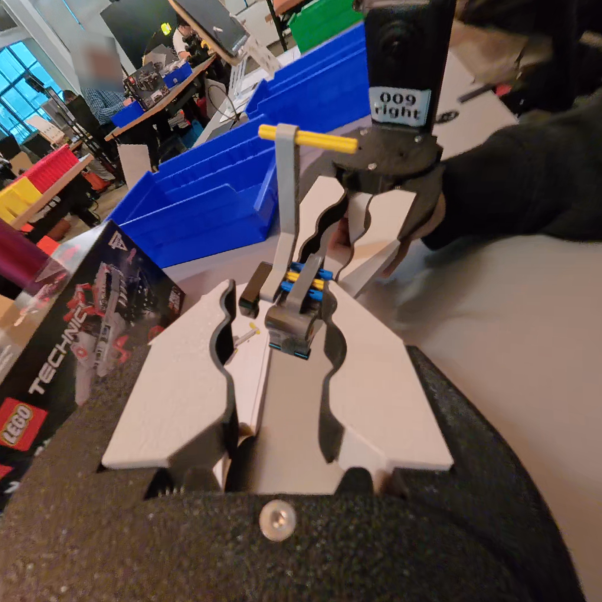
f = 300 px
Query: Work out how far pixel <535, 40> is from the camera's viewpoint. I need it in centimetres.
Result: roughly 82.0 centimetres
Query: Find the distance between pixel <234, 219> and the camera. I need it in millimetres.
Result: roughly 418 millimetres
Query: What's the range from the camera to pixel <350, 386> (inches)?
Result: roughly 3.1 inches
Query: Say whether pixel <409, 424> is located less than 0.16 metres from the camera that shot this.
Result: yes
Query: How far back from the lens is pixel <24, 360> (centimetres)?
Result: roughly 21.2 centimetres
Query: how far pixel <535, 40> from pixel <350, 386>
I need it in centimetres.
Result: roughly 114.1 centimetres
